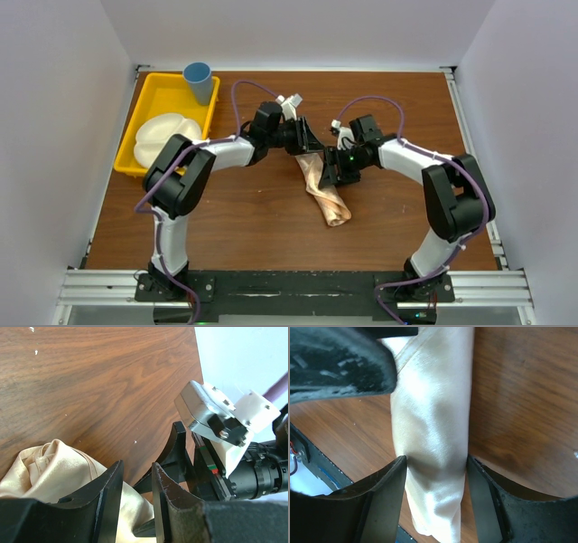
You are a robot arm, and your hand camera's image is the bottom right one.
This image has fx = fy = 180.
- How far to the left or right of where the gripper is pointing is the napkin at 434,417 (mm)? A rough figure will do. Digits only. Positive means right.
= -1
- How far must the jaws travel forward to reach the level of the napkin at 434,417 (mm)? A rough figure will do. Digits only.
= 7
